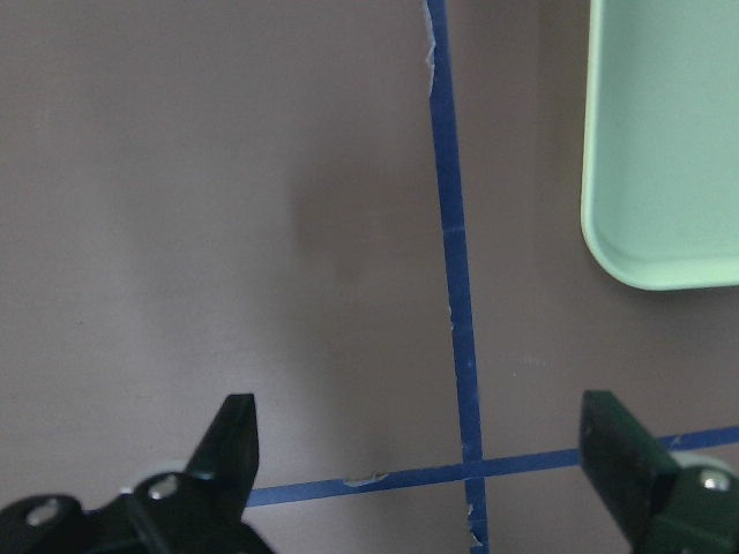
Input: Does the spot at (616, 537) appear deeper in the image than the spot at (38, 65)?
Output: yes
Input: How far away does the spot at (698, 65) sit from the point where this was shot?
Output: 8.4in
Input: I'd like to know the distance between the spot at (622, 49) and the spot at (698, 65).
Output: 1.3in
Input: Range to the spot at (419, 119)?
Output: 8.6in
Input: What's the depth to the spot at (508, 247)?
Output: 9.2in
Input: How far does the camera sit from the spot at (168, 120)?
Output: 8.5in
